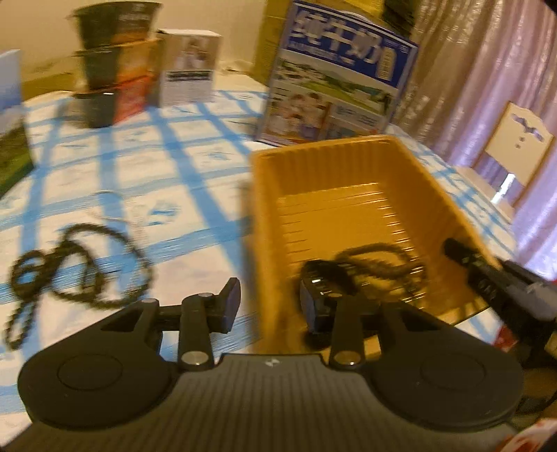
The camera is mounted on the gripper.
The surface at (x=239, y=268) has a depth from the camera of 26 cm.
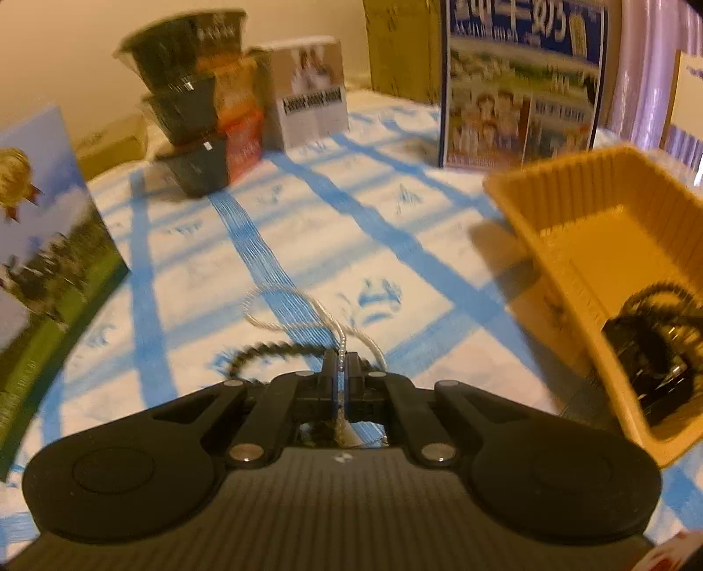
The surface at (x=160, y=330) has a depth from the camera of 24 cm.
